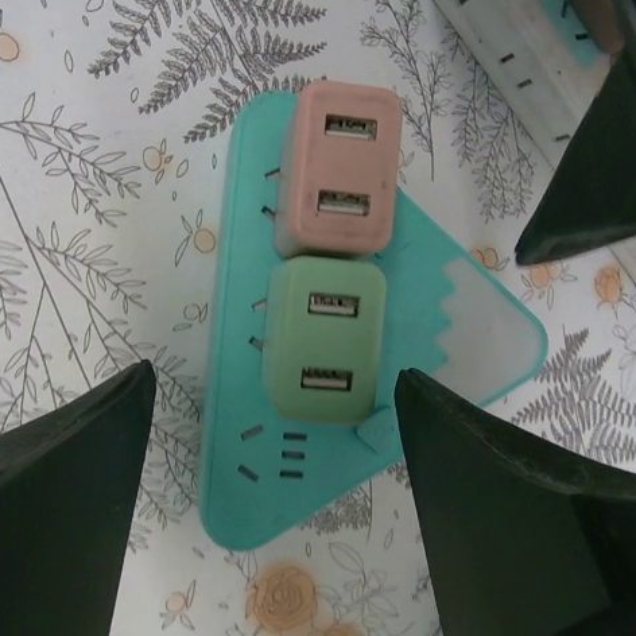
Q: Which way to the pink plug @ column 341, row 147 from the tool tip, left or right?
A) left B) right
A: B) right
Q: the teal power strip @ column 456, row 326 less than 4 centimeters from the end effector fingertips
A) No B) Yes
A: A) No
Q: How much farther forward along the gripper's axis is the pink plug @ column 341, row 147 than the fingertips?
A) 3 centimeters B) 5 centimeters
A: A) 3 centimeters
Q: Is the green plug @ column 326, row 302 at a distance of less than 2 centimeters from the tips of the gripper fingers?
A) No B) Yes
A: A) No
